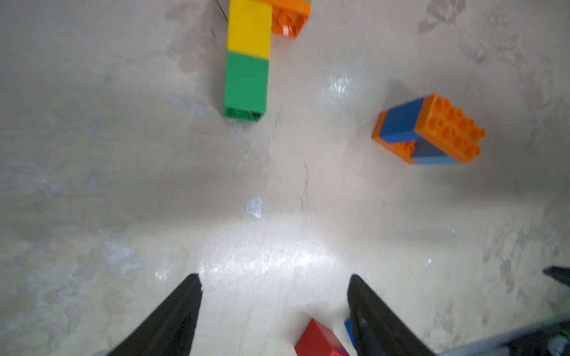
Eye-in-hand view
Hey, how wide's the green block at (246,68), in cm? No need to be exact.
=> 3 cm.
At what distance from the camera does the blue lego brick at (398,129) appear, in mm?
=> 189 mm.
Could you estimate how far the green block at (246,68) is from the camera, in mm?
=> 148 mm.
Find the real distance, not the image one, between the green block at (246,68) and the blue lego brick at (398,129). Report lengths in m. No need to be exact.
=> 0.15 m.
